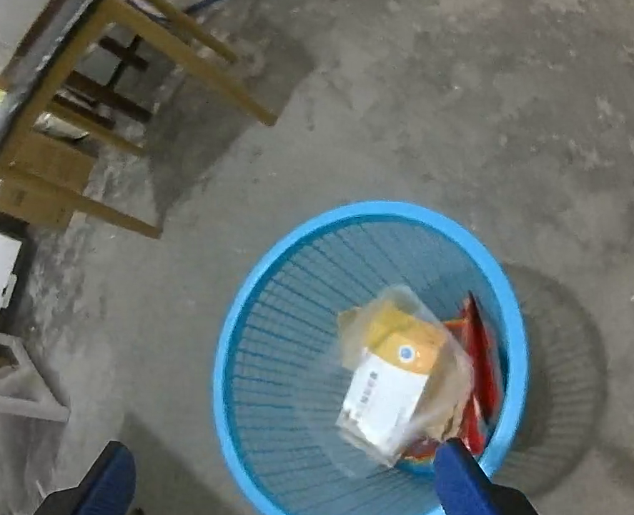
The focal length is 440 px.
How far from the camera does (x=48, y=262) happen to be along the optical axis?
4.183ft

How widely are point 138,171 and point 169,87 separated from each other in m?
0.282

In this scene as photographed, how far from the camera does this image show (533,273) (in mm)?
436

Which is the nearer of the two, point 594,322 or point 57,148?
point 594,322

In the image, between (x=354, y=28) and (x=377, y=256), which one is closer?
(x=377, y=256)

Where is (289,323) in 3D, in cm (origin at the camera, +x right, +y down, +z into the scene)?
(-2.6, 6.1, 40.1)

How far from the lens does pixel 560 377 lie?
1.249ft

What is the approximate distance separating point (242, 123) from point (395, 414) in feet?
2.168

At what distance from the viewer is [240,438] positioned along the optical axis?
333 millimetres

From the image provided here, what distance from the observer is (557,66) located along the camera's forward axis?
499 mm

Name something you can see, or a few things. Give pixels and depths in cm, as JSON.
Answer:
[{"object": "yellow-and-white packet", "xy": [400, 383], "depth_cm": 38.6}, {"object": "concrete floor", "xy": [631, 150], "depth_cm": 40.8}]

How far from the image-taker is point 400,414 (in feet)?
1.232

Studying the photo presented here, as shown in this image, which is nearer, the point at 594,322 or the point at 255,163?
the point at 594,322

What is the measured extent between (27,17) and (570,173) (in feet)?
5.279

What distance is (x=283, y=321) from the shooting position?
15.67 inches

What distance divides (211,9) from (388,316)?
1.234 meters

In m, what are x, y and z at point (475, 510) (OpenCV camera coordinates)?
(0.036, 0.053, 0.080)

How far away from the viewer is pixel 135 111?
109.0 cm
